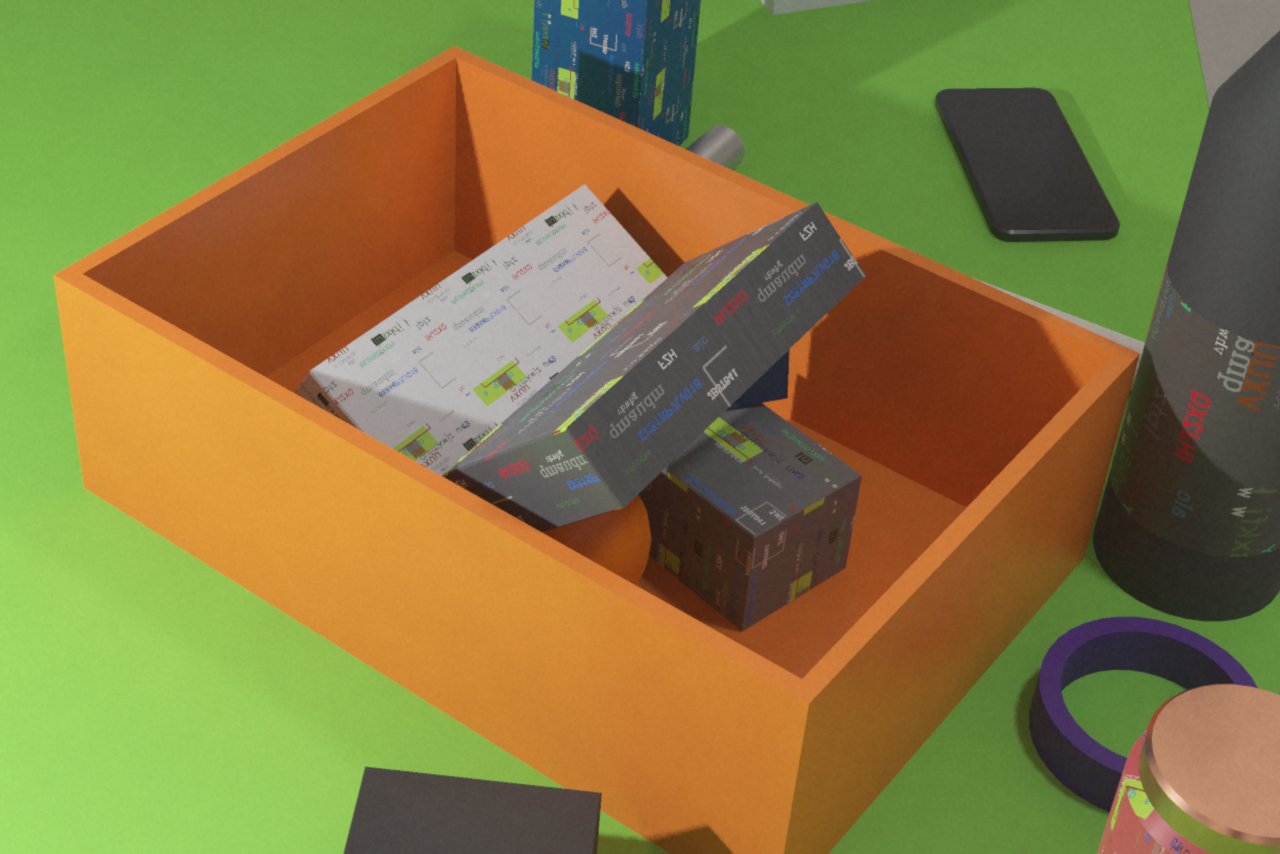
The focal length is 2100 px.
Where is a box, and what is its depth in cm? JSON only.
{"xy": [752, 514], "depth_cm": 88.7}
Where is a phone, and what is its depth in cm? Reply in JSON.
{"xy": [1025, 165], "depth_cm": 120.9}
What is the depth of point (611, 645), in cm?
77.6
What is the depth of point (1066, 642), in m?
0.89
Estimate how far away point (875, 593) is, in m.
0.94
